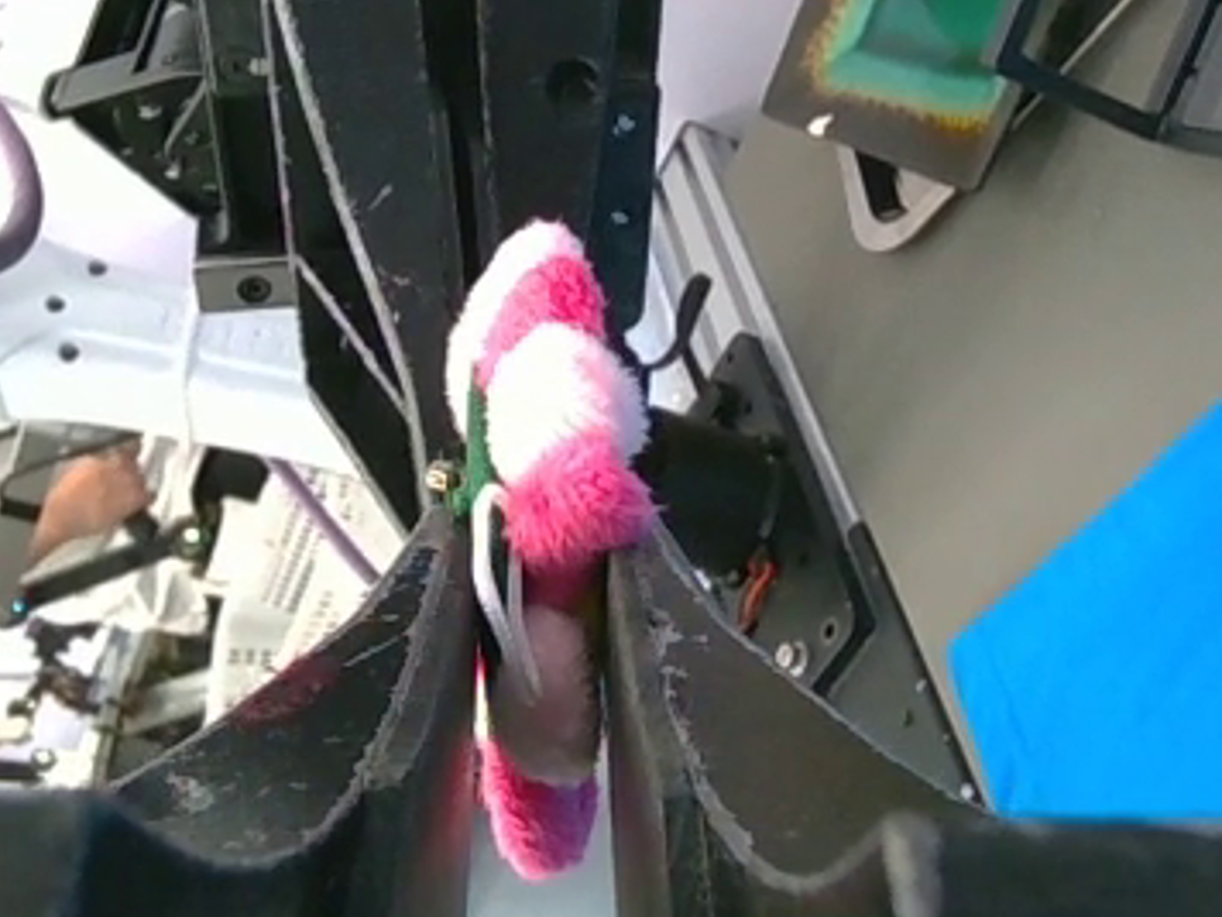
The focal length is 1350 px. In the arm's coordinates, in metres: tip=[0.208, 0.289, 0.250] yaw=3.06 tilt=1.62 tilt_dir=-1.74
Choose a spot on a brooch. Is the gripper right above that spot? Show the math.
Brooch: at (550, 417)
Going straight down, the gripper lands: right of the picture
Offset right in the picture ≈ 0.025 m, after correcting for the viewing angle (in raw pixels, the point is left of the landing spot)
Offset up in the picture ≈ -0.008 m
Picture right, in the arm's axes = (cos(yaw), sin(yaw)) = (cos(3.06), sin(3.06)) = (-0.997, 0.082)
Picture up, in the arm's axes = (-sin(yaw), cos(yaw)) = (-0.082, -0.997)
Move = offset right * picture right + offset up * picture up = 0.025 * (-0.997, 0.082) + (-0.008) * (-0.082, -0.997) = (-0.024, 0.010) m
Target = tip + move = (0.208, 0.289) + (-0.024, 0.010) = (0.184, 0.299) m
Distance to move = sqrt((-0.024)^2 + 0.010^2) = 0.026 m
Lined up (within 0.02 m)? 0.026 >= 0.02, so no
